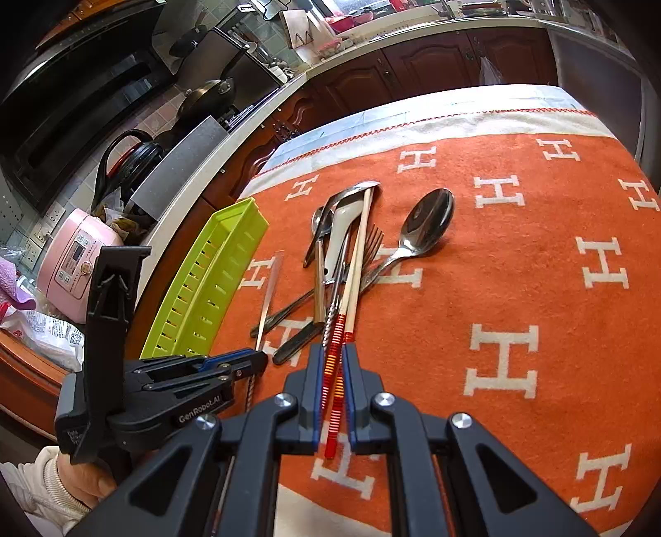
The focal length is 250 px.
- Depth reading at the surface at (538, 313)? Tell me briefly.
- Estimated at 12 centimeters.
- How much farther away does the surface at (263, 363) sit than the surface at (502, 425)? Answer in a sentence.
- The surface at (263, 363) is farther by 11 centimeters.
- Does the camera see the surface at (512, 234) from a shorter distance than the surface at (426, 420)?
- No.
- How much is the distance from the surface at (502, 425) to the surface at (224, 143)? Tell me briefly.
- Roughly 71 centimeters in a straight line.
